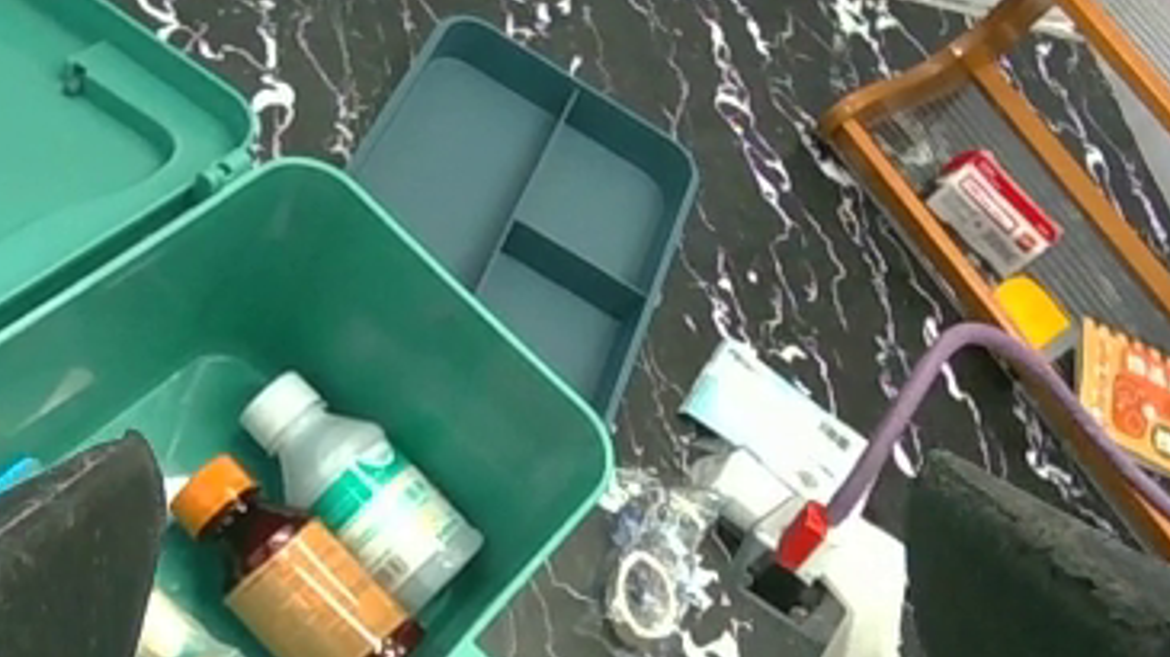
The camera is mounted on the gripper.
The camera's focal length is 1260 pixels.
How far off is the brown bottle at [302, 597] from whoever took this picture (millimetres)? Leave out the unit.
430
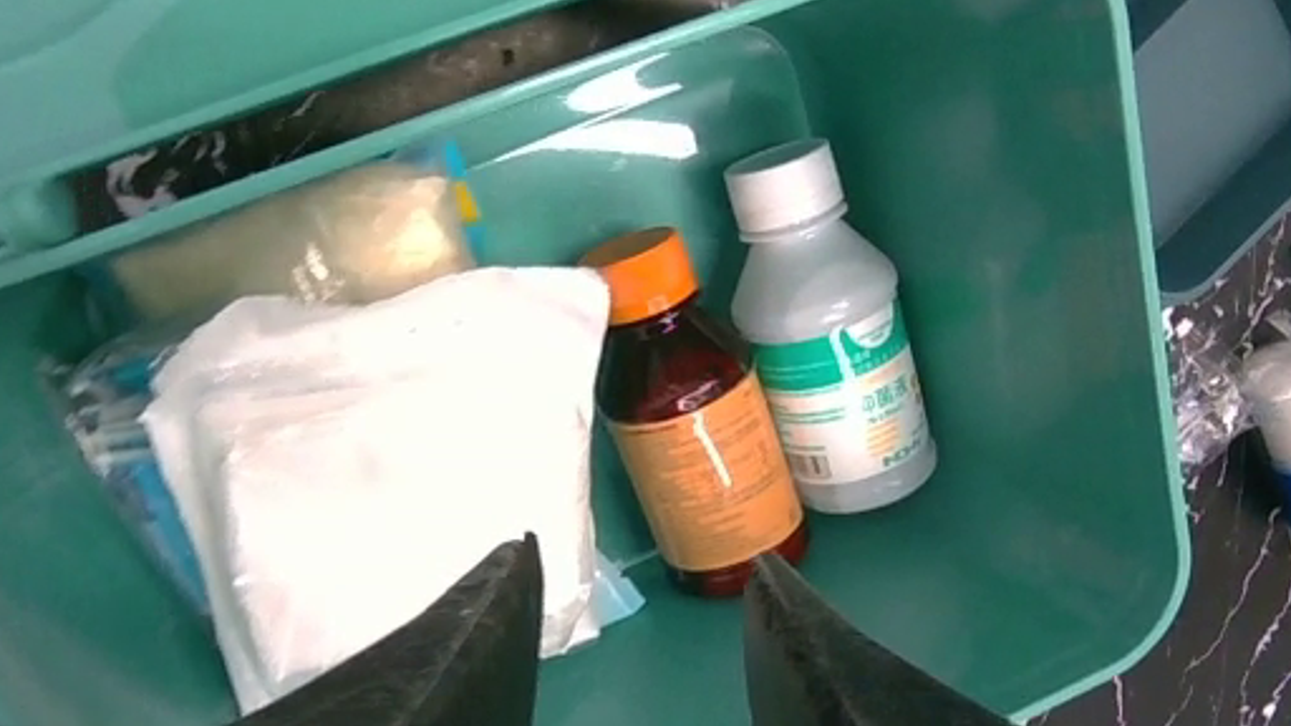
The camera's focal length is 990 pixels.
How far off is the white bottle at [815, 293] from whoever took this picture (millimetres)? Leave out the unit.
257
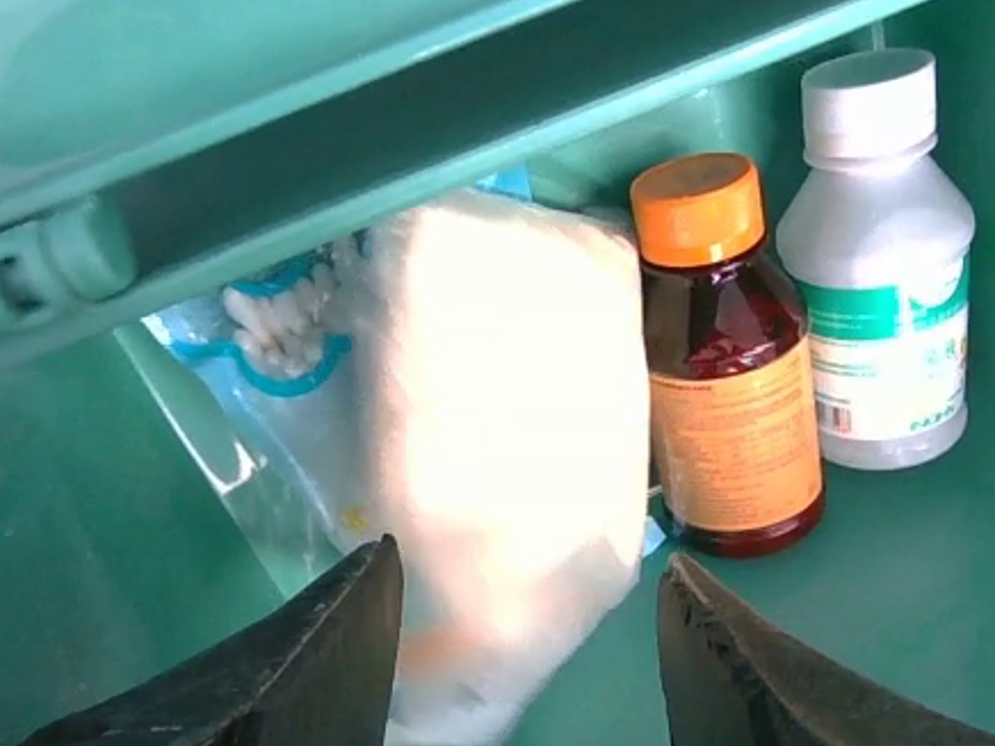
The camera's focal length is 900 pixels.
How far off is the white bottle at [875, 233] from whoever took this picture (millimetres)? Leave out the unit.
206
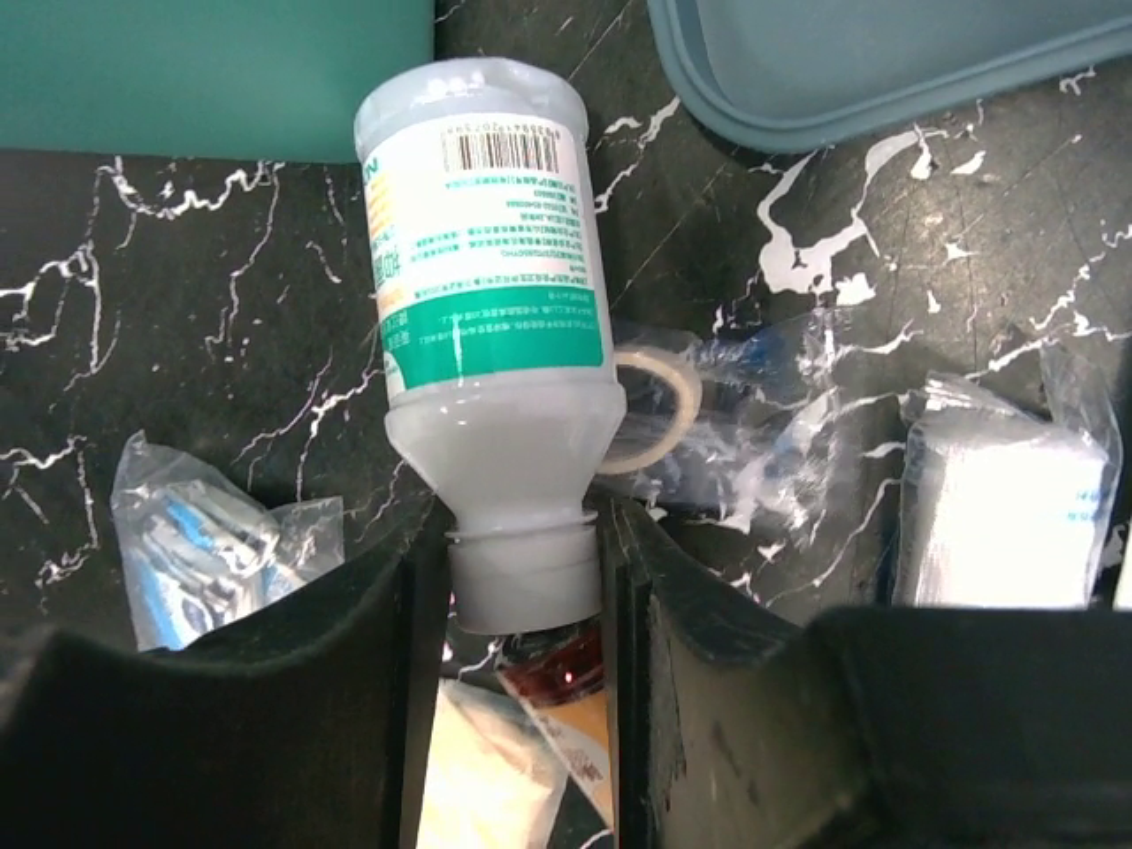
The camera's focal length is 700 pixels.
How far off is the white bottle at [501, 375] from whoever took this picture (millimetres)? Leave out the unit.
111
